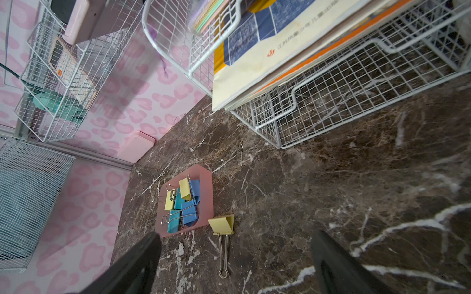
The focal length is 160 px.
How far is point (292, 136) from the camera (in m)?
0.29
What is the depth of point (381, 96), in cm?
21.9
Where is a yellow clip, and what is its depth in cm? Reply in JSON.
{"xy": [223, 224], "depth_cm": 31.3}
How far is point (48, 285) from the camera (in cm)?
54.0
